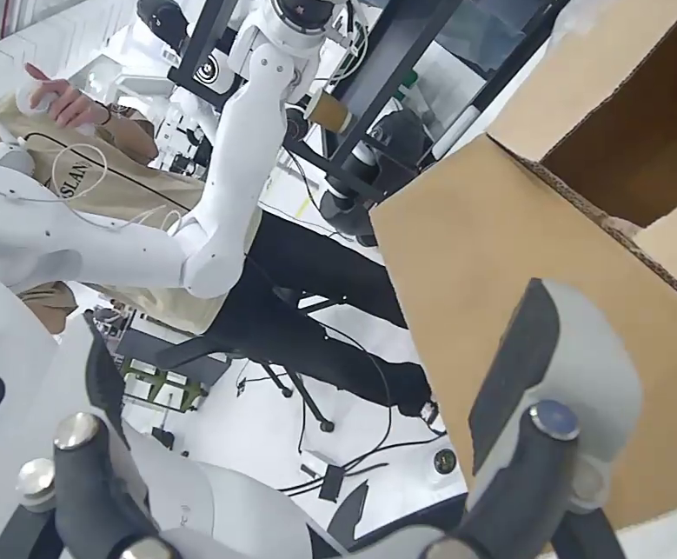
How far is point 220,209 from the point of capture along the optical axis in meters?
0.554

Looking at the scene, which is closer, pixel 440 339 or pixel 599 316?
pixel 599 316

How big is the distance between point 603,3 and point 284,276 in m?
0.844

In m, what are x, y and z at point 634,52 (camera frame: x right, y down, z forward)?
(0.178, -0.135, 0.244)

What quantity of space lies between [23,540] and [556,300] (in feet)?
0.355

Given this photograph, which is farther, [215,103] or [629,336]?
[215,103]

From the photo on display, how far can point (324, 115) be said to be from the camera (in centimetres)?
81.2

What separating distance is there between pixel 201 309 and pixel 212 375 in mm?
2112

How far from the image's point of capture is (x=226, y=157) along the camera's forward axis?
0.521m

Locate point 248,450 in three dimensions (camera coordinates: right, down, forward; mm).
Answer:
(-464, 884, 2098)

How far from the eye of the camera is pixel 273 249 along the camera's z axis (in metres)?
0.990

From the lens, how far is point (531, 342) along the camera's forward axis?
8.6cm

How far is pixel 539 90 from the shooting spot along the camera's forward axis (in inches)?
11.76

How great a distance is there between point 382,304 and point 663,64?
95.7 centimetres

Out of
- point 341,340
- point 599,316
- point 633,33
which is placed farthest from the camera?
point 341,340

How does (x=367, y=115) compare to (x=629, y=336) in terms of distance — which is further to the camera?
(x=367, y=115)

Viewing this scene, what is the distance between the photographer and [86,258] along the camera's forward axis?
490 millimetres

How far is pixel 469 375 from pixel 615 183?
0.806ft

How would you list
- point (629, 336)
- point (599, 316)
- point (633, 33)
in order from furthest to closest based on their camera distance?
point (633, 33) → point (629, 336) → point (599, 316)

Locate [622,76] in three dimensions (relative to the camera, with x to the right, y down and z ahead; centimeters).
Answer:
(17.1, -12.1, 24.6)

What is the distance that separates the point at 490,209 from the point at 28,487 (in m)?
0.275

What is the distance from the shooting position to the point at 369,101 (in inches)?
30.08

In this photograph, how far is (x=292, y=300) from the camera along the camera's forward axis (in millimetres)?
1069
